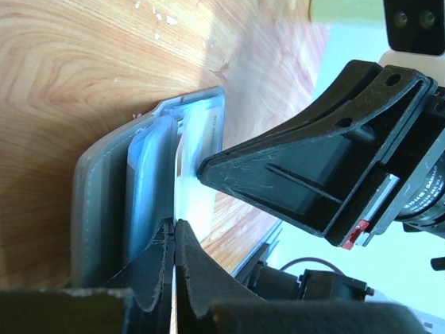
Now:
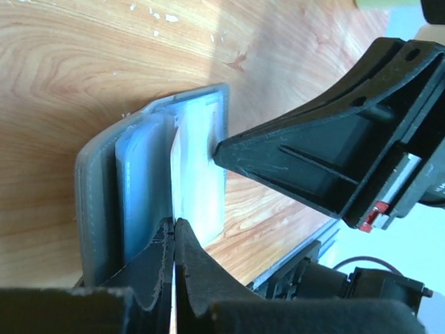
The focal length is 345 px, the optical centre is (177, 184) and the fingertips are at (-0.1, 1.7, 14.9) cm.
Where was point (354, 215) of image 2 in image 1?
[337, 233]
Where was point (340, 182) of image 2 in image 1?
[322, 200]
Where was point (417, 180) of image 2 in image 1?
[396, 200]
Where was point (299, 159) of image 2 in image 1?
[285, 177]
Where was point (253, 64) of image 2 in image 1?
[233, 73]
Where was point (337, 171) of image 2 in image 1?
[321, 190]
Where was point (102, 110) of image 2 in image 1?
[101, 123]
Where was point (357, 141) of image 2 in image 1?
[339, 160]
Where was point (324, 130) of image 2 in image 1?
[310, 149]
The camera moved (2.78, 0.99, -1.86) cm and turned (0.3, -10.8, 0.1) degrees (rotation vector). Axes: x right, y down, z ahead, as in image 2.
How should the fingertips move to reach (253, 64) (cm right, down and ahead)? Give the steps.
Same point in image 1: (233, 73)
Lens distortion: small
With the camera's turn undone = (233, 73) rotated by (-0.3, 10.8, -0.1) degrees = (302, 69)
Shift in x = 302 - 253 = 49 px
Pixels from centre = 302 - 177 = 125 px
Depth = (focal length × move right - pixels from centre × move ahead) / shift = (345 × 2.78 - 125 × (-1.86)) / 49 = (959.1 - (-232.5)) / 49 = 1191.6 / 49 = 24.3 cm
Right of the camera = (x - centre x) × depth / focal length = (253 - 177) × 24.3 / 345 = 5.4 cm
Down from the camera = (y - centre y) × depth / focal length = (64 - 184) × 24.3 / 345 = -8.5 cm
From the fingertips = (right, down, depth) - fingertips = (5.4, -8.5, 24.3) - (-0.1, 1.7, 14.9) = (5.5, -10.2, 9.4) cm
Is that point where the fingertips would close? no
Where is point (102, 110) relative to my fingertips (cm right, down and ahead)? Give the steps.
Same point in image 1: (101, 123)
Lens distortion: small
With the camera's turn undone = (101, 123) rotated by (-0.3, 10.8, -0.1) degrees = (167, 126)
Shift in x = 167 - 102 = 65 px
Pixels from centre = 167 - 177 = -10 px
Depth = (focal length × move right - pixels from centre × move ahead) / shift = (345 × 2.78 - (-10) × (-1.86)) / 65 = (959.1 - 18.6) / 65 = 940.5 / 65 = 14.5 cm
Right of the camera = (x - centre x) × depth / focal length = (102 - 177) × 14.5 / 345 = -3.2 cm
Down from the camera = (y - centre y) × depth / focal length = (110 - 184) × 14.5 / 345 = -3.1 cm
From the fingertips = (right, down, depth) - fingertips = (-3.2, -3.1, 14.5) - (-0.1, 1.7, 14.9) = (-3.1, -4.8, -0.4) cm
Is that point where the fingertips would close? no
